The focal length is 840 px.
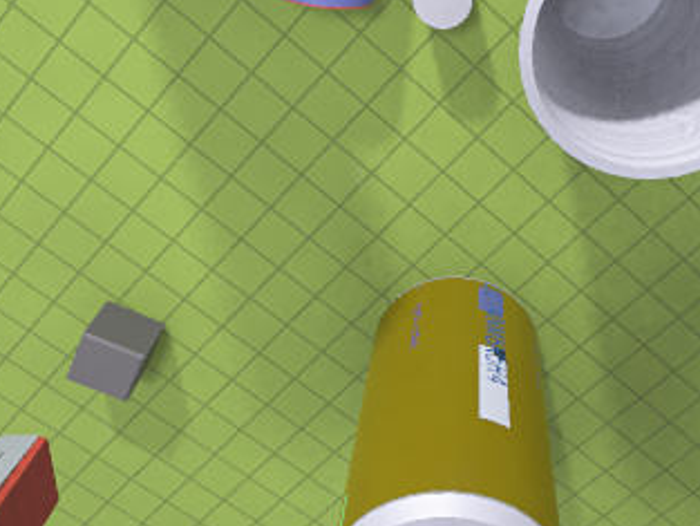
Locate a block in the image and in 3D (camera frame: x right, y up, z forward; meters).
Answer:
(115,350), at (-0.087, -0.032, 0.337)

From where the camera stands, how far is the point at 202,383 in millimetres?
371

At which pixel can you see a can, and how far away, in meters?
[450,482], 0.230 meters

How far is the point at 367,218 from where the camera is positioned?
1.058ft

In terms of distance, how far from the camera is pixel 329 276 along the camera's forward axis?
33.7cm

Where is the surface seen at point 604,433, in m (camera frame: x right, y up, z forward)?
(0.109, -0.073, 0.357)

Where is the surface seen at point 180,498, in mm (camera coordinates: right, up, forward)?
(-74, -104, 404)

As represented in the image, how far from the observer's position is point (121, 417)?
1.262 feet

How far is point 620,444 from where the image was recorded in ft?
1.179

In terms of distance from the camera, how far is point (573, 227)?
313 millimetres

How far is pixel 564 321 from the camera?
1.093ft

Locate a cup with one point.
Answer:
(658,36)

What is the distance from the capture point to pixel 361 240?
1.075ft
